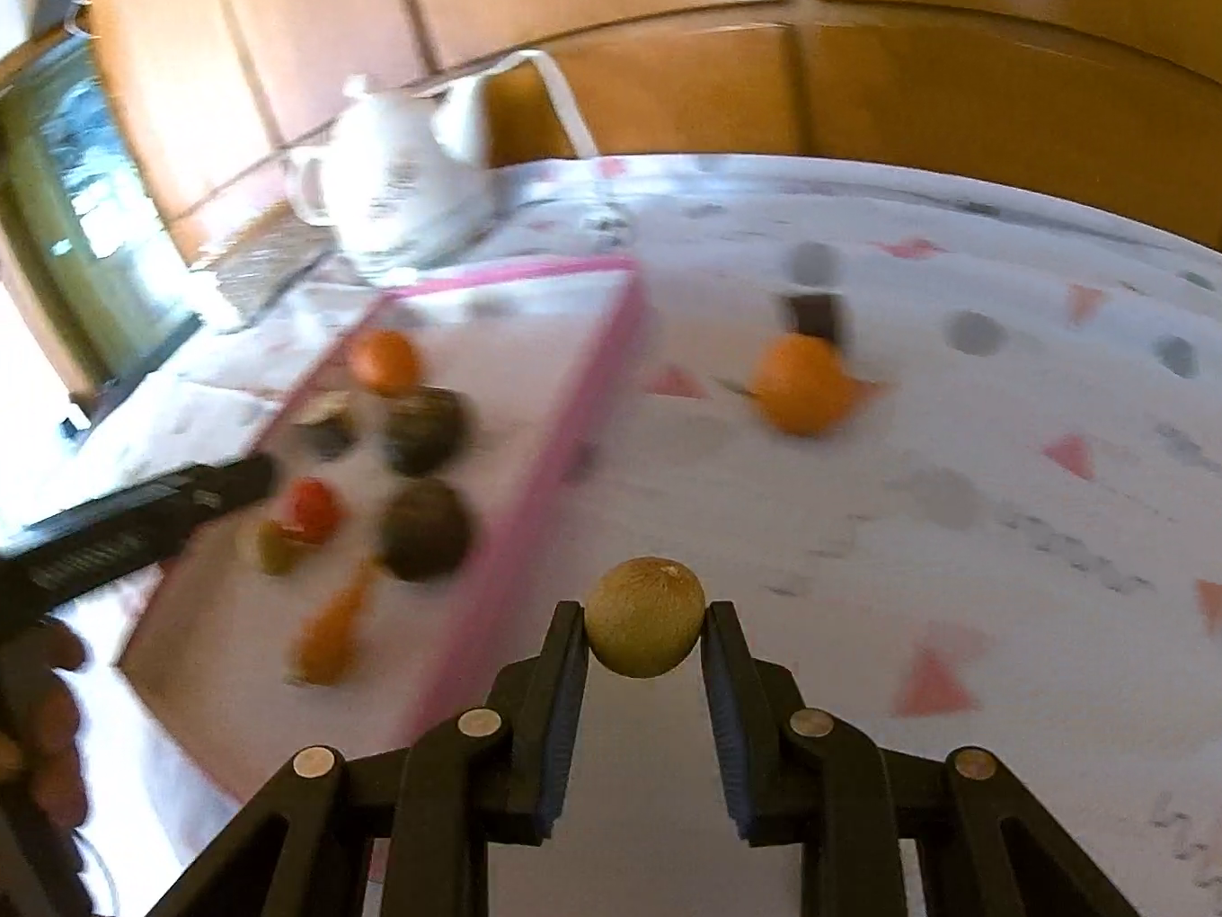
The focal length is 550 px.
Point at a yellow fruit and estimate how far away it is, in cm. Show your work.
Position in the image: (647, 606)
Endpoints: (644, 557), (644, 677)
Apparent size = 677 - 557 = 120 px
Real size ≈ 2.5 cm
Distance from the camera = focal length · real size / apparent size = 550 · 2.5 / 120 = 11.5 cm
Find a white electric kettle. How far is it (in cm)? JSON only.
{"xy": [402, 164], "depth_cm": 36.9}
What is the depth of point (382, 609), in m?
0.19
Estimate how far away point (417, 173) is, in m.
0.38
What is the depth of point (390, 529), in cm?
18.7
